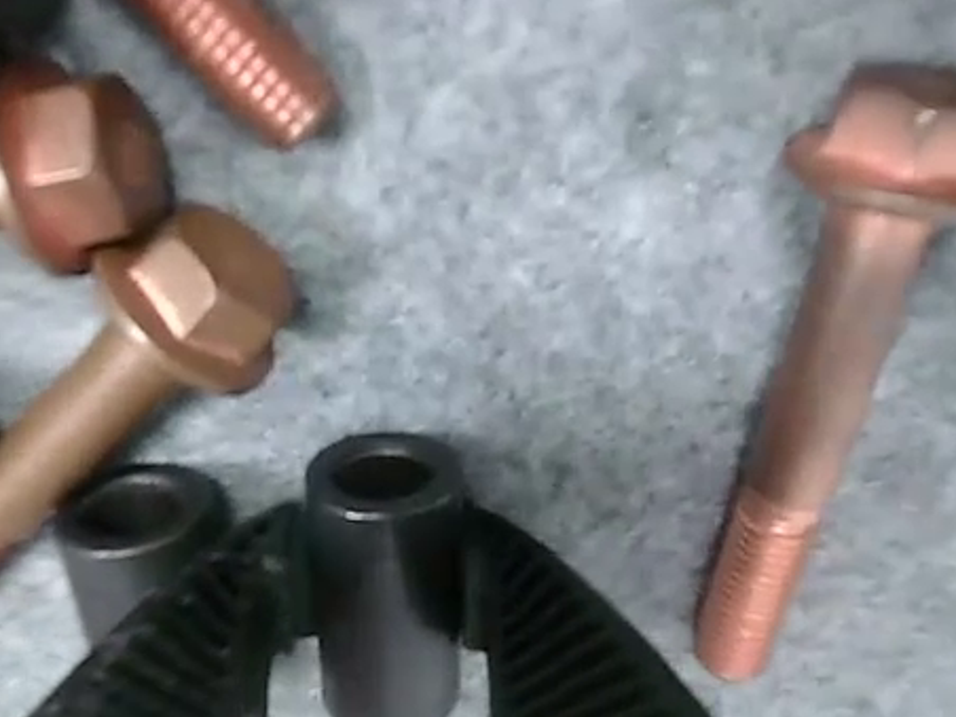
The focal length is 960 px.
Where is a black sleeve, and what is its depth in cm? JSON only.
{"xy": [388, 620], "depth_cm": 10.6}
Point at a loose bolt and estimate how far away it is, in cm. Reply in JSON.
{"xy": [853, 335], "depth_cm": 9.6}
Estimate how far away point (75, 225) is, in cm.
9.1
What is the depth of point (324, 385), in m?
0.114
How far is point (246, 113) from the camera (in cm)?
9.2
